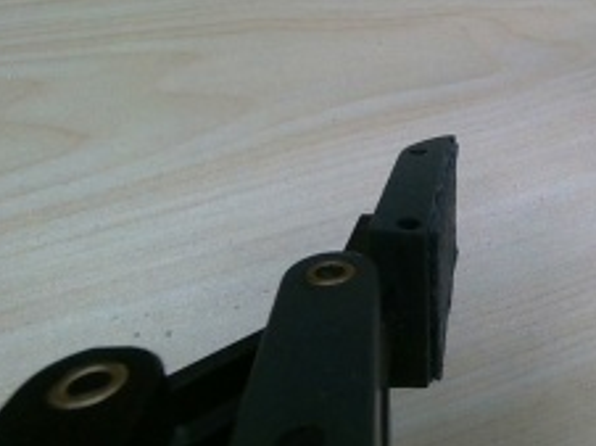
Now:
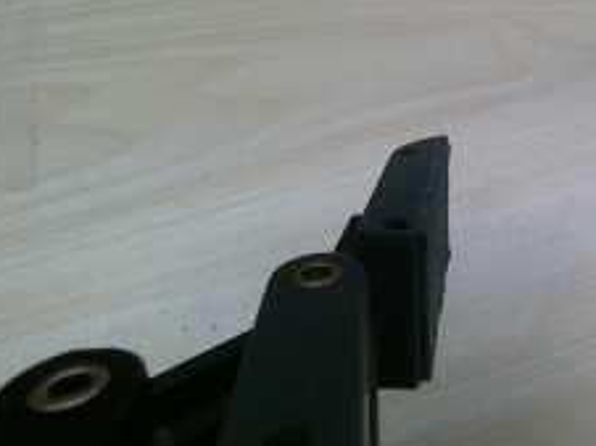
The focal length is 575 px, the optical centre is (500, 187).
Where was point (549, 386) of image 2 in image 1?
[515, 391]
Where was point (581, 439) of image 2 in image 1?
[546, 444]
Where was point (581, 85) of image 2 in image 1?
[552, 83]
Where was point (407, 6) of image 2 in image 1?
[375, 1]
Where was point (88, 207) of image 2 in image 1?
[34, 208]
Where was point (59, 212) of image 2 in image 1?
[2, 213]
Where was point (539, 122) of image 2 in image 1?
[508, 121]
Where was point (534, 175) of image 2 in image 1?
[502, 175]
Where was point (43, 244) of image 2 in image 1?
out of view
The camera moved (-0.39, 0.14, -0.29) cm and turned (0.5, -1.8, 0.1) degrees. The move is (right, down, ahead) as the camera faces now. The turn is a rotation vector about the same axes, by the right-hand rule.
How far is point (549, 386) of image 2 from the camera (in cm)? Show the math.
Match in image 1: (515, 391)
Lens distortion: small
Corrected for the turn = (515, 391) rotated by (-0.5, 1.8, -0.1) degrees = (534, 397)
Shift in x = 534 − 549 = -15 px
Pixels from centre = 534 − 500 = 34 px
Depth = (focal length × move right − pixels from centre × move ahead) / shift = (575 × (-0.39) − 34 × (-0.29)) / (-15) = (-224.25 − (-9.86)) / (-15) = -214.39 / (-15) = 14.3 cm
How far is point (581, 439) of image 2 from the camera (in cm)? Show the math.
Match in image 1: (546, 444)
Lens distortion: small
Corrected for the turn = (546, 444) rotated by (-0.5, 1.8, -0.1) degrees = (565, 451)
Shift in x = 565 − 581 = -16 px
Pixels from centre = 565 − 500 = 65 px
Depth = (focal length × move right − pixels from centre × move ahead) / shift = (575 × (-0.39) − 65 × (-0.29)) / (-16) = (-224.25 − (-18.85)) / (-16) = -205.4 / (-16) = 12.8 cm
